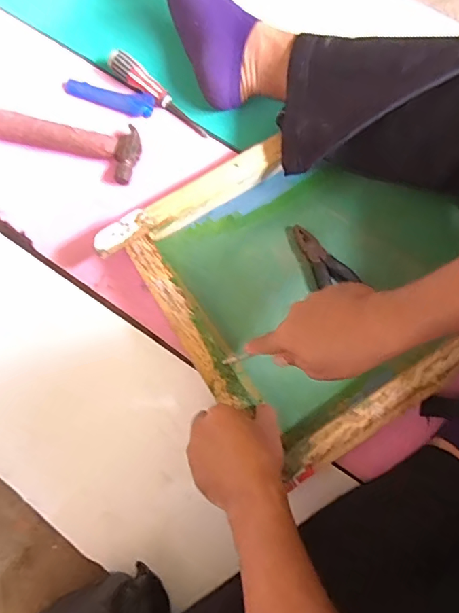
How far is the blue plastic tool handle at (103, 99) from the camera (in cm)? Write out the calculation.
Opposite edges: (63, 89), (154, 107)
True size across the line of sight ≈ 13.3 cm
Apparent size = √((154 - 63)² + (107 - 89)²) = 93 px
Focal length ≈ 470 px
Depth = focal length · true size / apparent size = 470 · 13.3 / 93 = 67.2 cm
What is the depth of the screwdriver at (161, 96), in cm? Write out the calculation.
Opposite edges: (110, 53), (207, 138)
True size across the line of sight ≈ 17.9 cm
Apparent size = √((207 - 110)² + (138 - 53)²) = 129 px
Depth = focal length · true size / apparent size = 470 · 17.9 / 129 = 65.2 cm
